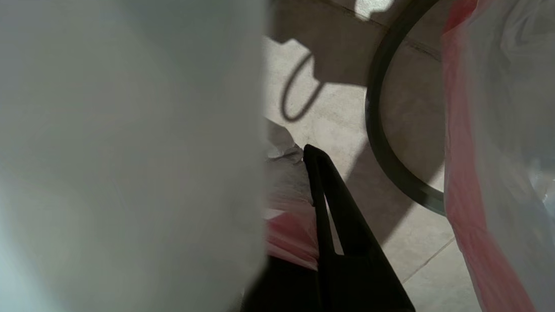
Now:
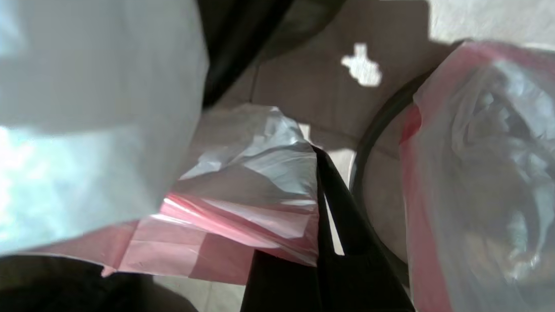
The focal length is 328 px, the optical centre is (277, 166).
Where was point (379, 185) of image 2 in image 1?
[401, 86]
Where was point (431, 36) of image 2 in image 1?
out of view
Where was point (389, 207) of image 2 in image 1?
[408, 112]
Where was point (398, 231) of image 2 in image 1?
[411, 139]
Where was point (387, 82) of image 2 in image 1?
out of view
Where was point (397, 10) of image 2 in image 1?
out of view
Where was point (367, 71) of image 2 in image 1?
out of view
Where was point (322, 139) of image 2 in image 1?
[344, 23]
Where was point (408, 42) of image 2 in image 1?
out of view
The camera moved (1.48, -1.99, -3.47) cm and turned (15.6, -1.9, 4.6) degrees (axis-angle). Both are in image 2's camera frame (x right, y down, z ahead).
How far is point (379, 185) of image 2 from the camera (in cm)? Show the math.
Same point in image 1: (401, 86)
Lens distortion: small
Without the rotation = (401, 86) rotated by (-15.6, 1.9, -4.6) degrees = (406, 166)
Parallax in x = 406 − 379 = 27 px
Pixels from centre = 406 − 277 = 129 px
Depth = (focal length × move right − pixels from centre × move ahead) / parallax = (328 × 1.48 − 129 × (-3.47)) / 27 = (485.44 − (-447.63)) / 27 = 933.07 / 27 = 34.6 cm
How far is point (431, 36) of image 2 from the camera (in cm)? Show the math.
Same point in image 1: out of view, so can't triangulate
Depth ≈ 28.9 cm
